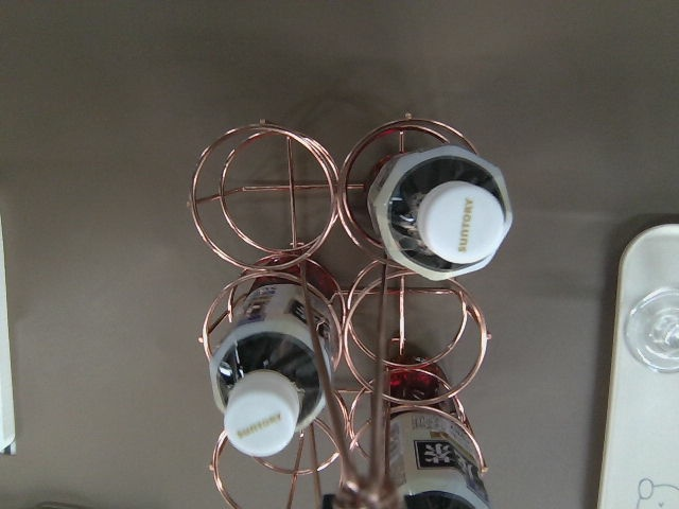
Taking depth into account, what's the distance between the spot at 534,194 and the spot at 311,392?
10 in.

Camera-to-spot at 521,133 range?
15 in.

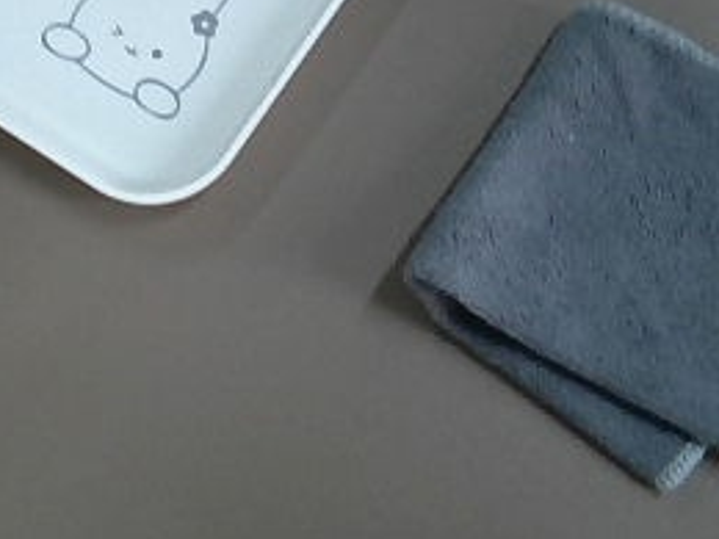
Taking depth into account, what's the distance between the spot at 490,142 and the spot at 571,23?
2 in.

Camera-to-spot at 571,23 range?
18 in.

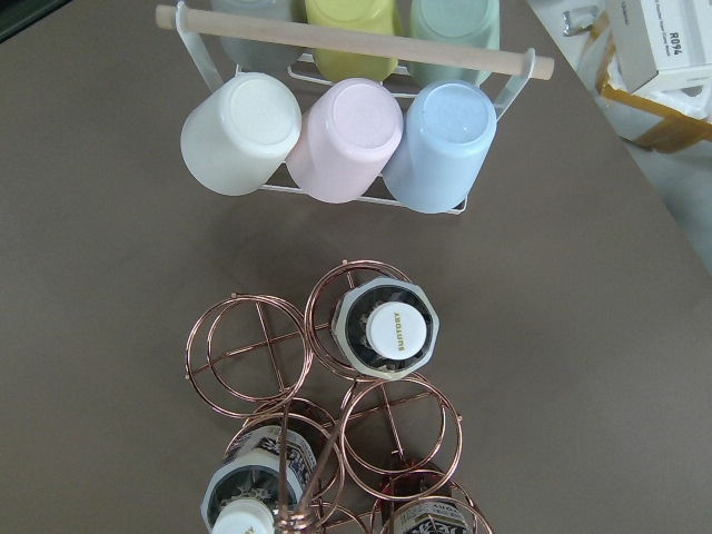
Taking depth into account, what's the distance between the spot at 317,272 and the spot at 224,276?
3 in.

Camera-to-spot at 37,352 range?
19 in.

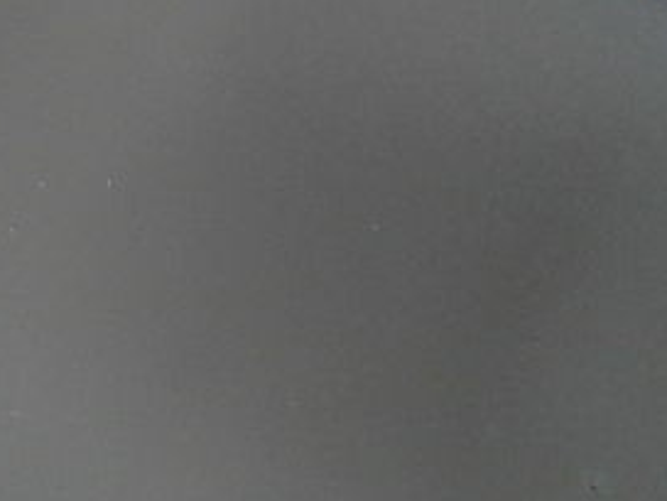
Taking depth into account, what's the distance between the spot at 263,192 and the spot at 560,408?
4 in.

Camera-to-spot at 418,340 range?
14 in.

